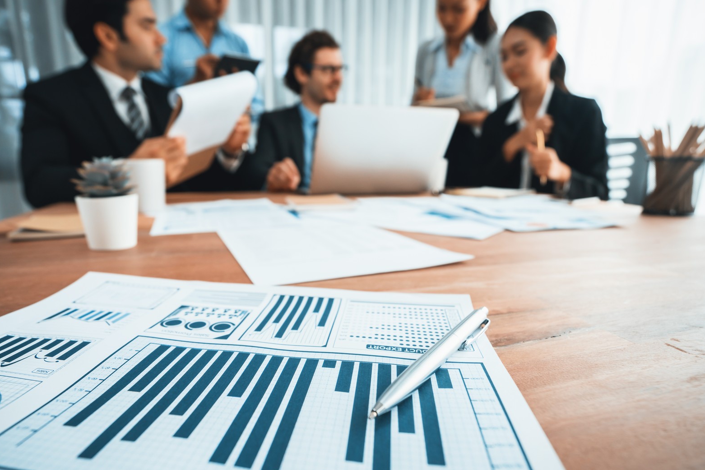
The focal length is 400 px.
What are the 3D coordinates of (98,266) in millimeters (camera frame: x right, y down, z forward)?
(-301, 38, 453)

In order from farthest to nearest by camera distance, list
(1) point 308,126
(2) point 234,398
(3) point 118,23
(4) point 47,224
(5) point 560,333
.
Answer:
(1) point 308,126
(3) point 118,23
(4) point 47,224
(5) point 560,333
(2) point 234,398

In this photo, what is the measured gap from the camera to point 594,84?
2711mm

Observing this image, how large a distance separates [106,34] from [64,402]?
1390mm

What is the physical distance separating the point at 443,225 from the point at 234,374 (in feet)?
1.77

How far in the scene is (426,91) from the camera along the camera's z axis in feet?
6.55

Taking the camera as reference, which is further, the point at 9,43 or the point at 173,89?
the point at 9,43

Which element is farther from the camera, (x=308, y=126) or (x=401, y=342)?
(x=308, y=126)

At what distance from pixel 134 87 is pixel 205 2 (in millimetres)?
793

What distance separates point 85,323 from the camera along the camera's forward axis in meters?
0.30

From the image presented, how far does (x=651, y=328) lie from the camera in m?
0.33

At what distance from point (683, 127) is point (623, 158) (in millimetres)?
1109

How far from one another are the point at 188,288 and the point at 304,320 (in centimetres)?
14

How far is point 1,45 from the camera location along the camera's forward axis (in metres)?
2.01

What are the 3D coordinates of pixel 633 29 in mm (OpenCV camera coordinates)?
(1533, -1123, 2409)

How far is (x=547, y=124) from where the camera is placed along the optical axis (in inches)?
56.8

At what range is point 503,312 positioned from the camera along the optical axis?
0.36 meters

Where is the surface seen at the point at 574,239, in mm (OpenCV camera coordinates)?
(334, 8, 643)

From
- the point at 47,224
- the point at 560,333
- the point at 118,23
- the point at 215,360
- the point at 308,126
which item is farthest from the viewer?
the point at 308,126

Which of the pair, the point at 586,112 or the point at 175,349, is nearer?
the point at 175,349

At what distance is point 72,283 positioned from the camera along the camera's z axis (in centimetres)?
39

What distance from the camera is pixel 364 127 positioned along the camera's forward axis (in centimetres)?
94

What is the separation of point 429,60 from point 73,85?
5.43ft
